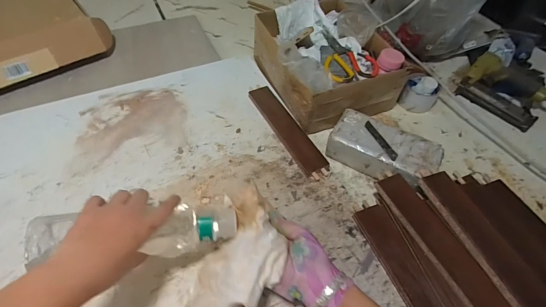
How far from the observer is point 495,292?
403 mm

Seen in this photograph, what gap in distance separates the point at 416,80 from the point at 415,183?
32.1cm

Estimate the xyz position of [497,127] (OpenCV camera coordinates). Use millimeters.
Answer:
(547, -64, 706)

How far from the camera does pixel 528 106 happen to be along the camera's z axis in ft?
2.260

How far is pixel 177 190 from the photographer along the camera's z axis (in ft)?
1.732

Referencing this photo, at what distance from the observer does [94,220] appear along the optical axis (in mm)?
302

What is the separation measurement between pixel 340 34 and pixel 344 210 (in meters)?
0.461

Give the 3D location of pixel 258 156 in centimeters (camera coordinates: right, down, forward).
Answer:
(-3.0, 0.7, 58.6)

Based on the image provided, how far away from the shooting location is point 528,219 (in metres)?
0.518

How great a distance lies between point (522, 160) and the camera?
62.0cm

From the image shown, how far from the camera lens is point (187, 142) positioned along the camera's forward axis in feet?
1.955

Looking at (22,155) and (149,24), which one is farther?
(149,24)

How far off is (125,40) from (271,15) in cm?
41.4

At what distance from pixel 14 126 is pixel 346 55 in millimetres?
718

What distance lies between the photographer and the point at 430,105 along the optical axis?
0.713m

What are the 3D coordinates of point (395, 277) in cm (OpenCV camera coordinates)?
(18.7, 19.0, 44.2)

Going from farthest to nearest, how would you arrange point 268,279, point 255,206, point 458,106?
1. point 458,106
2. point 255,206
3. point 268,279

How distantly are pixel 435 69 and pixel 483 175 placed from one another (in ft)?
1.204

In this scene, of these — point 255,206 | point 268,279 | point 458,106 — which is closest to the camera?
point 268,279

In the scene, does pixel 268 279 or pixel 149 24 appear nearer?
pixel 268 279

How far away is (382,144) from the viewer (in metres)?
0.555

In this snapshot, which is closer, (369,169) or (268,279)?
(268,279)

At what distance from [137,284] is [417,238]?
43.1cm
